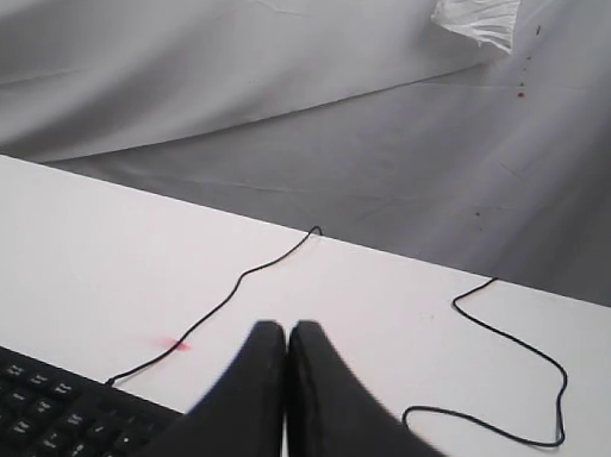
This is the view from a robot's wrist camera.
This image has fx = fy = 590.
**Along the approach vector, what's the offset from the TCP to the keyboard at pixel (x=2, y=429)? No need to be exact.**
19cm

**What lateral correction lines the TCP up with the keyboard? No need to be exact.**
Left: 17cm

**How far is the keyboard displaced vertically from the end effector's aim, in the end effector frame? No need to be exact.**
Down: 16cm

